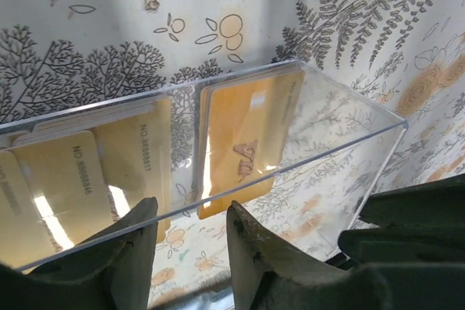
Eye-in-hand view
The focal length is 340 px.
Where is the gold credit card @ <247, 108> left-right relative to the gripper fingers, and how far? 0.028 m to the right.
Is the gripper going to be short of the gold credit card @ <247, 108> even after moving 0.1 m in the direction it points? No.
